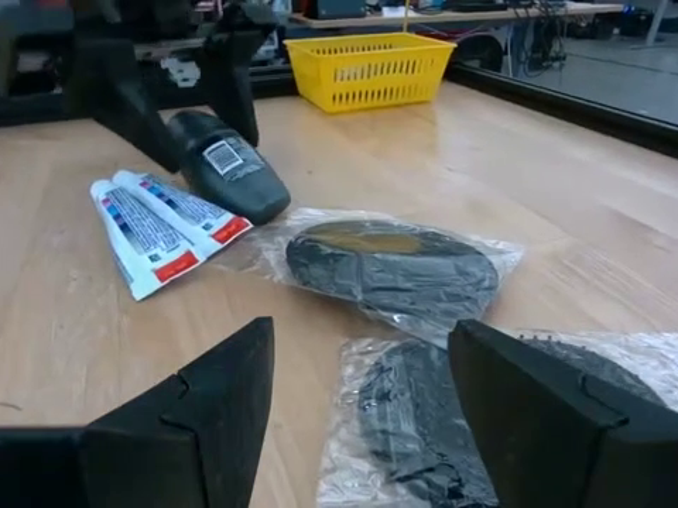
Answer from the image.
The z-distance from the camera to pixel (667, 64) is 3.836 m.
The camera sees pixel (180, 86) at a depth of 0.472 m.
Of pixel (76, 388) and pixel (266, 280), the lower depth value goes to pixel (76, 388).
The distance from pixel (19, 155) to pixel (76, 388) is 0.282 m.
